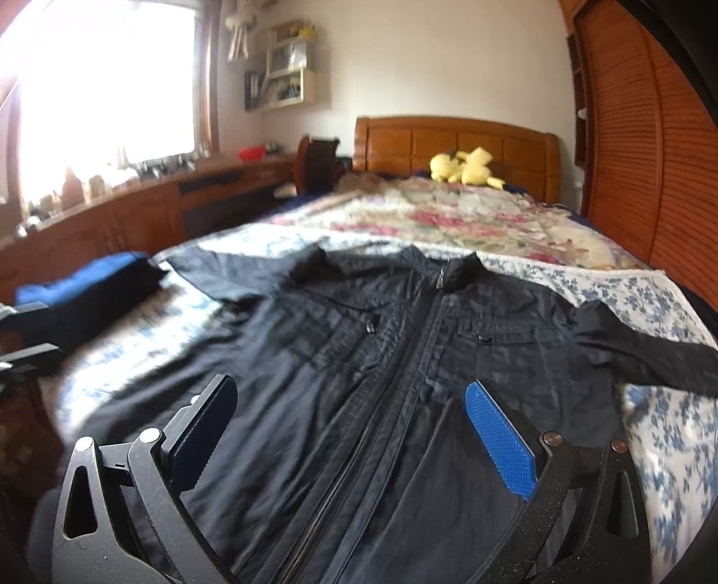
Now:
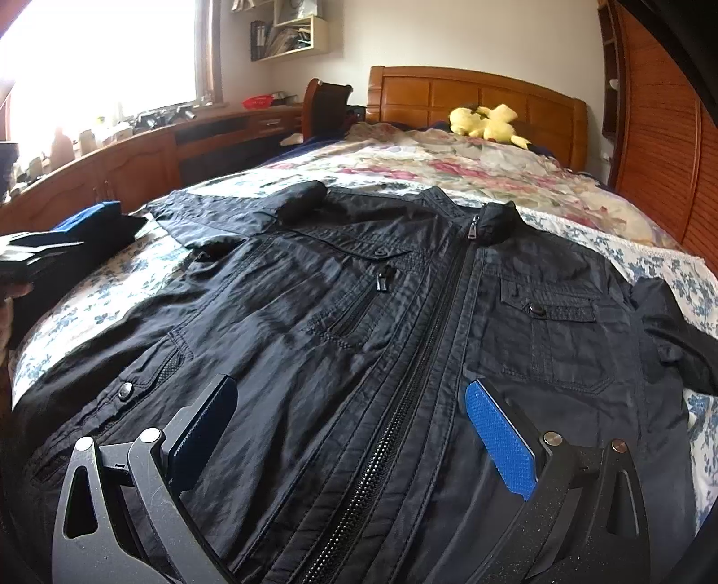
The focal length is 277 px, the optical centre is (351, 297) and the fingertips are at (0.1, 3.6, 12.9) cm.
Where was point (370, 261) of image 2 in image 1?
[362, 311]
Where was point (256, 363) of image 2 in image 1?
[294, 380]
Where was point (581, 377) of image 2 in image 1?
[513, 380]
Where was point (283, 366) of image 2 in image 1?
[311, 380]
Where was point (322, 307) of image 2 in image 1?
[330, 344]
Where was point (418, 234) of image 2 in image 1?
[397, 287]
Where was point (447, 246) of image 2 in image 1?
[419, 296]
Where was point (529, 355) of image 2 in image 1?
[474, 368]
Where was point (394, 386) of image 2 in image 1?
[379, 390]
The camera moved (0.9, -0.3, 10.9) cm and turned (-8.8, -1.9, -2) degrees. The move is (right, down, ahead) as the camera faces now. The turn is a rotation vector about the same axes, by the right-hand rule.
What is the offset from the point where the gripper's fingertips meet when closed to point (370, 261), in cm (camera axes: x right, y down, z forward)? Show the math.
Match in image 1: (362, 311)
Lens distortion: small
Without the rotation = (362, 311) rotated by (8.8, 1.9, 2) degrees = (372, 269)
Disparity in y = 269 - 261 = 8 px, too small to triangulate
Depth by eye ~ 28.4 cm
Right of the camera = (x - centre x) * depth / focal length = (370 - 351) * 28.4 / 277 = 1.9 cm
Down from the camera = (y - centre y) * depth / focal length = (261 - 297) * 28.4 / 277 = -3.7 cm
From the fingertips = (right, down, depth) - fingertips = (1.9, -3.7, 28.4) - (0.1, 3.6, 12.9) = (1.8, -7.3, 15.5) cm
Would the fingertips close on that exact spot? no
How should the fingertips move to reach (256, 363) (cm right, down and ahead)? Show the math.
Match in image 1: (294, 380)
Lens distortion: small
Without the rotation = (294, 380) rotated by (8.8, 1.9, 2) degrees = (303, 333)
Disparity in x = 303 - 256 = 47 px
Pixels from centre = 303 - 351 = -48 px
Depth = (focal length * move right - pixels from centre * move ahead) / disparity = (277 * 0.9 - (-48) * 10.9) / 47 = (249.3 - (-523.2)) / 47 = 772.5 / 47 = 16.4 cm
Right of the camera ~ -6.0 cm
Down from the camera ~ 4.2 cm
From the fingertips = (right, down, depth) - fingertips = (-6.0, 4.2, 16.4) - (0.1, 3.6, 12.9) = (-6.1, 0.6, 3.5) cm
Would the fingertips close on that exact spot? no
